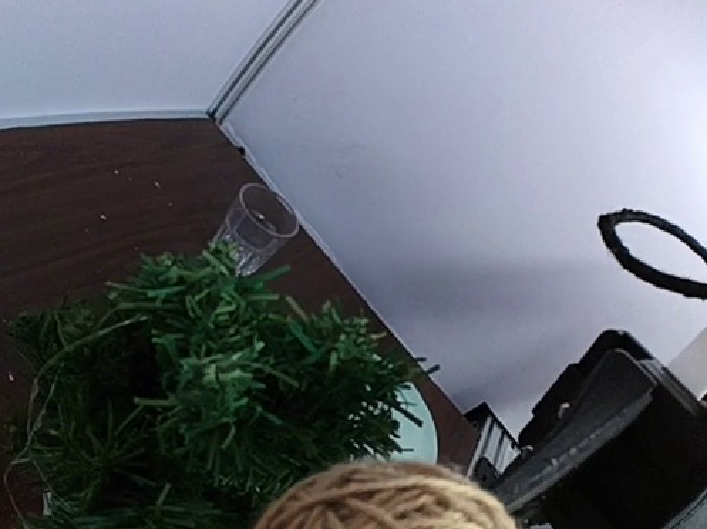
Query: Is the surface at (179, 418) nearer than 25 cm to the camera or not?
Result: Yes.
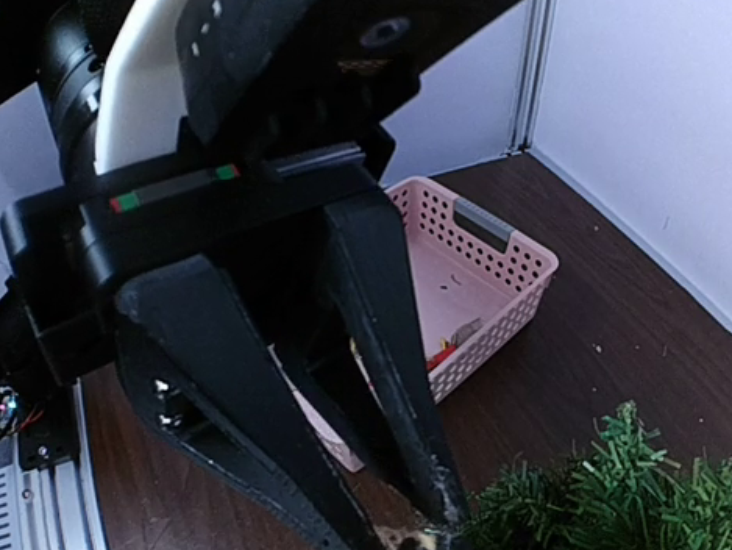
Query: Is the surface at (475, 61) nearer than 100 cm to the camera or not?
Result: Yes.
